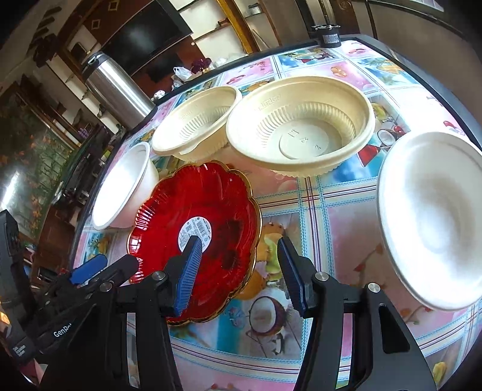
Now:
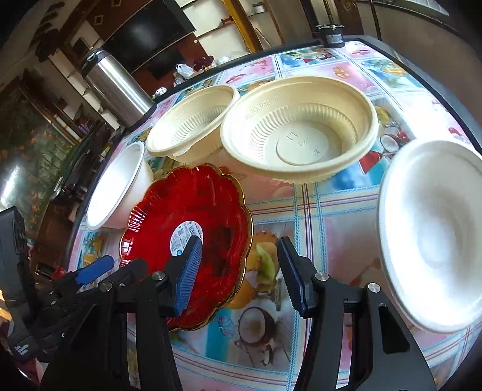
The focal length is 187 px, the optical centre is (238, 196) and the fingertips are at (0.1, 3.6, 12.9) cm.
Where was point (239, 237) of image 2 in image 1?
[248, 229]
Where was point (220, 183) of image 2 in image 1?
[227, 179]
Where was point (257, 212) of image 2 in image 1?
[264, 206]
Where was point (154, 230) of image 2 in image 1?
[162, 227]
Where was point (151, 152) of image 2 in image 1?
[157, 152]
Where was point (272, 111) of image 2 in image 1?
[274, 110]
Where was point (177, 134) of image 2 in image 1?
[181, 134]
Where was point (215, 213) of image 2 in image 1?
[223, 208]
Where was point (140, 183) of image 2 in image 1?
[147, 182]
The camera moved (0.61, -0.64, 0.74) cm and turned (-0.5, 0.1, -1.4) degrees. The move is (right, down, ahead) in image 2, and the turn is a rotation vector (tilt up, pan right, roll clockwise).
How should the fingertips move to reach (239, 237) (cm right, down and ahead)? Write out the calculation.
Match in image 1: (248, 229)
Lens distortion: too large to triangulate
Depth ≈ 13.2 cm
Right of the camera = (x - centre x) * depth / focal length = (239 - 238) * 13.2 / 187 = 0.1 cm
Down from the camera = (y - centre y) * depth / focal length = (237 - 196) * 13.2 / 187 = 2.9 cm
Offset = (right, down, depth) - fingertips = (0.1, 2.9, 13.2) - (0.1, 3.6, 12.9) = (0.0, -0.7, 0.3) cm
Between the fingers? yes
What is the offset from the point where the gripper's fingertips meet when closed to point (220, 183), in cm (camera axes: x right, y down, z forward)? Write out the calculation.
Match in image 1: (227, 179)
Lens distortion: small
Corrected for the turn = (227, 179) rotated by (0.5, -0.1, 1.4) degrees = (227, 177)
Parallax in x = 227 - 220 = 7 px, too small to triangulate
Depth ≈ 16.2 cm
Right of the camera = (x - centre x) * depth / focal length = (220 - 238) * 16.2 / 187 = -1.6 cm
Down from the camera = (y - centre y) * depth / focal length = (183 - 196) * 16.2 / 187 = -1.1 cm
Offset = (right, down, depth) - fingertips = (-1.6, -1.1, 16.2) - (0.1, 3.6, 12.9) = (-1.7, -4.7, 3.3) cm
Between the fingers? no
